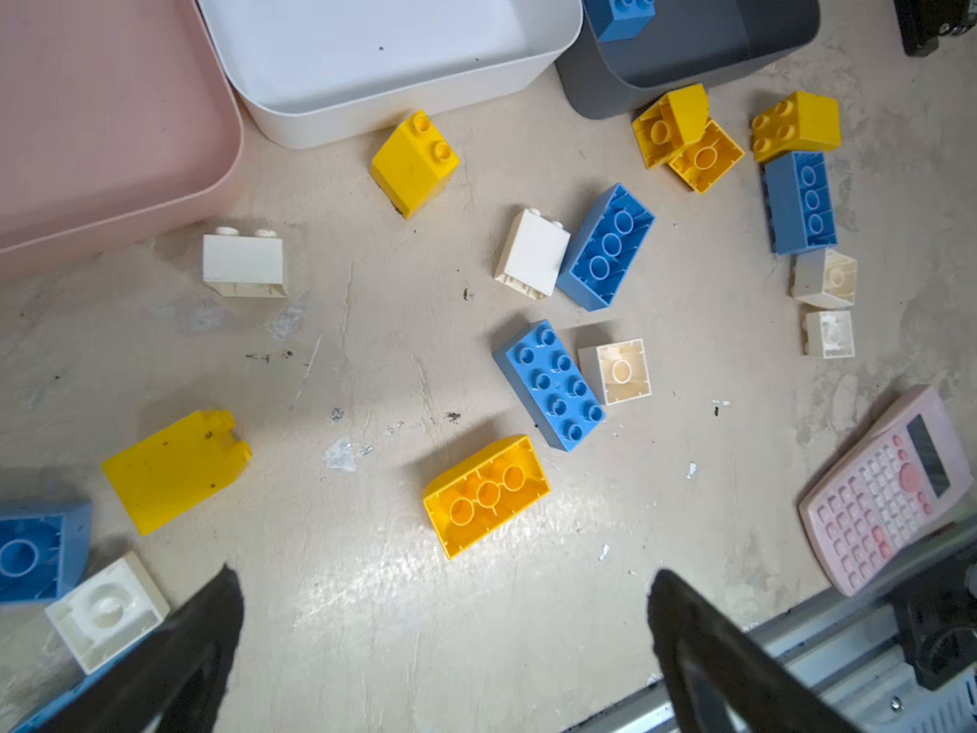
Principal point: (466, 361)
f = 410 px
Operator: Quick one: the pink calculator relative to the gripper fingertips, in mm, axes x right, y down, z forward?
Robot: 336, 36, 209
